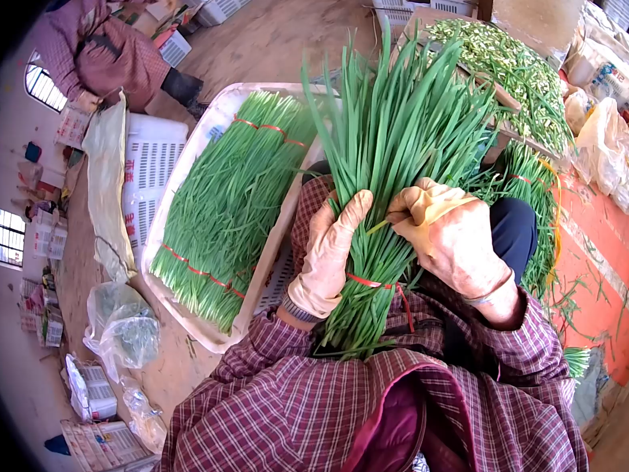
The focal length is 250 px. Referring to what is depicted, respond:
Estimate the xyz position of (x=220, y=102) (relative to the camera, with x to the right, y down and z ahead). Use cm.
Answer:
(-32.5, -44.1, 69.7)

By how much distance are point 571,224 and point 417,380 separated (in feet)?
2.867

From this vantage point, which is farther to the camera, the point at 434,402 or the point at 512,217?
the point at 512,217

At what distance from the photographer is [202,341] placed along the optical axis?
0.496m

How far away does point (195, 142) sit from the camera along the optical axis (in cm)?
68.5

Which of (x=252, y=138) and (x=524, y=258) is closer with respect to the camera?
(x=524, y=258)

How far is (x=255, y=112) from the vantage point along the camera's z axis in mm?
622

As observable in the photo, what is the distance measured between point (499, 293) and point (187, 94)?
4.956ft

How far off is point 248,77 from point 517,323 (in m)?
1.592

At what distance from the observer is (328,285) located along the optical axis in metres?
0.260

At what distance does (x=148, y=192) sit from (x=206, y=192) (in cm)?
45.6

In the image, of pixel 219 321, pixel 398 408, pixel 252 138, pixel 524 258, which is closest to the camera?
pixel 398 408

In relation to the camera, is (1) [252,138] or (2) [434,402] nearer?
(2) [434,402]

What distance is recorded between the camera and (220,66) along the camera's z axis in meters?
1.386

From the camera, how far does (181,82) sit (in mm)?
1006

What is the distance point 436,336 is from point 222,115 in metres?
0.868

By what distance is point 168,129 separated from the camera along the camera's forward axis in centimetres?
82.8

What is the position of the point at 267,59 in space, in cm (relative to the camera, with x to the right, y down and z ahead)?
(-32.2, -107.4, 121.7)

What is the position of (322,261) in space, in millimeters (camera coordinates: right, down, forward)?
(8, 26, 260)

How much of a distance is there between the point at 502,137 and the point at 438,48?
0.286 metres

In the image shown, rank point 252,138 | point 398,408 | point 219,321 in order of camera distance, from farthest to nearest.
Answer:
point 252,138
point 219,321
point 398,408

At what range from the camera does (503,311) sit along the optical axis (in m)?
0.182

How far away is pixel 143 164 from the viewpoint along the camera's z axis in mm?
766
